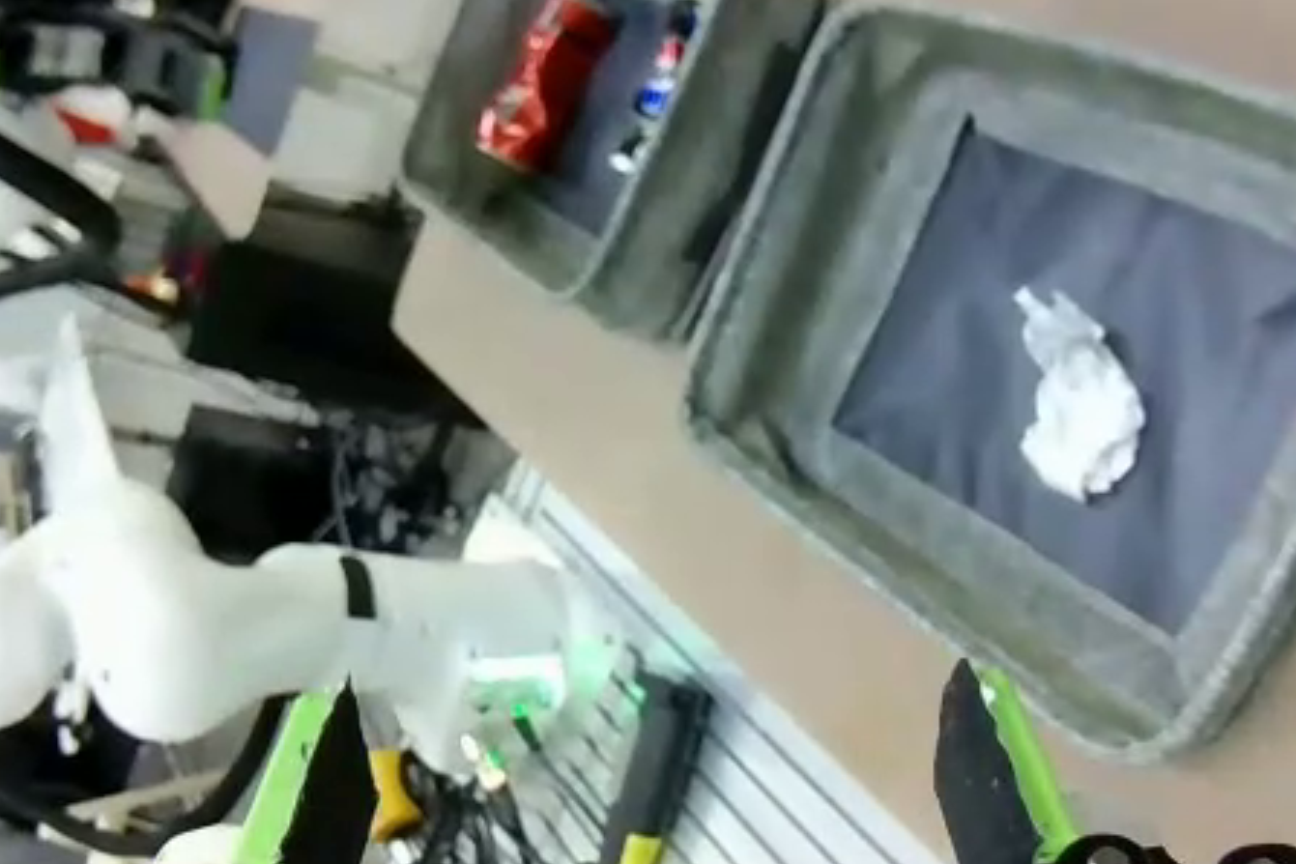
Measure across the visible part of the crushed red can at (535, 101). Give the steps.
Physical span ≈ 12.7 cm
Edge pixels: (504, 159), (591, 2)
Span in pixels = √((591 − 504)² + (159 − 2)²) = 179 px
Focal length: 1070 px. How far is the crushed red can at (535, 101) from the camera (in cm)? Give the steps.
Depth = focal length × physical span ÷ span in pixels = 1070 × 12.7 ÷ 179 = 75.9 cm
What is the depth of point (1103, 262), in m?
0.40
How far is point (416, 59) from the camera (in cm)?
320.3
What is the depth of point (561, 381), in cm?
70.9
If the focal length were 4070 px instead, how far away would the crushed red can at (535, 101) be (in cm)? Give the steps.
Depth = focal length × physical span ÷ span in pixels = 4070 × 12.7 ÷ 179 = 288.8 cm
